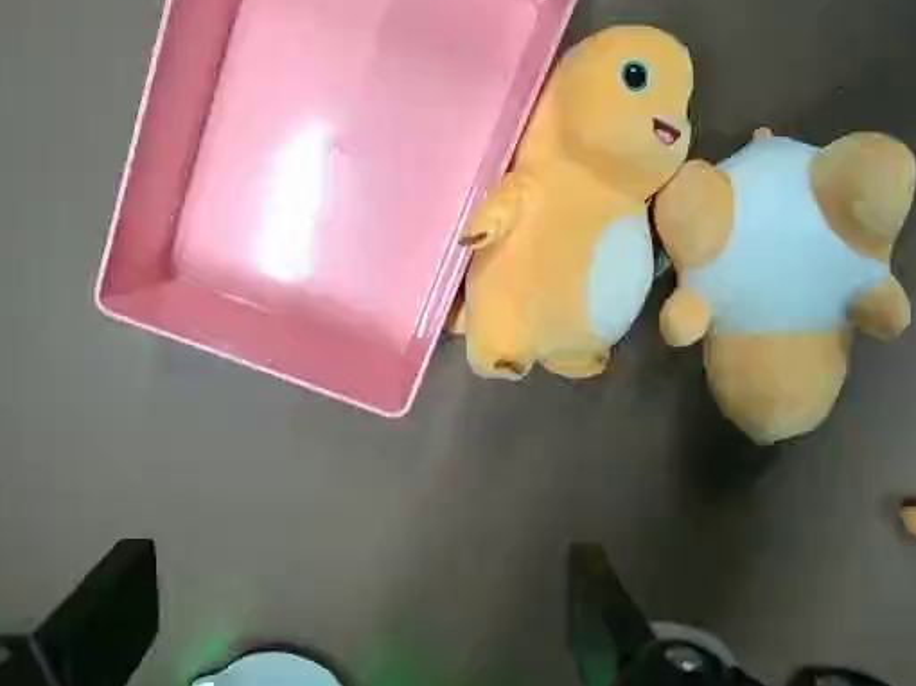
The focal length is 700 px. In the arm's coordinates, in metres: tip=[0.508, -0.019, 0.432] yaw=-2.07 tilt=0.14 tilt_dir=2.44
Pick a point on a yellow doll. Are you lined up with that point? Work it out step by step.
Yellow doll: at (557, 284)
Where the gripper would land: (417, 249)
Offset right in the image ≈ 0.093 m
Offset up in the image ≈ -0.002 m
Image right, in the arm's axes = (cos(yaw), sin(yaw)) = (cos(-2.07), sin(-2.07)) = (-0.479, -0.878)
Image up, in the arm's axes = (-sin(yaw), cos(yaw)) = (0.878, -0.479)
Move = offset right * image right + offset up * image up = 0.093 * (-0.479, -0.878) + (-0.002) * (0.878, -0.479) = (-0.046, -0.081) m
Goal = tip + move = (0.508, -0.019) + (-0.046, -0.081) = (0.462, -0.100) m
Distance to move = sqrt((-0.046)^2 + (-0.081)^2) = 0.093 m
Lined up (within 0.02 m)? 0.093 >= 0.02, so no
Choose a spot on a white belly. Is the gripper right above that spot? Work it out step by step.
White belly: at (622, 257)
Where the gripper would land: (417, 249)
Offset right in the image ≈ 0.135 m
Offset up in the image ≈ 0.013 m
Image right, in the arm's axes = (cos(yaw), sin(yaw)) = (cos(-2.07), sin(-2.07)) = (-0.479, -0.878)
Image up, in the arm's axes = (-sin(yaw), cos(yaw)) = (0.878, -0.479)
Move = offset right * image right + offset up * image up = 0.135 * (-0.479, -0.878) + 0.013 * (0.878, -0.479) = (-0.053, -0.125) m
Goal = tip + move = (0.508, -0.019) + (-0.053, -0.125) = (0.455, -0.144) m
Distance to move = sqrt((-0.053)^2 + (-0.125)^2) = 0.136 m
Lined up (within 0.02 m)? 0.136 >= 0.02, so no
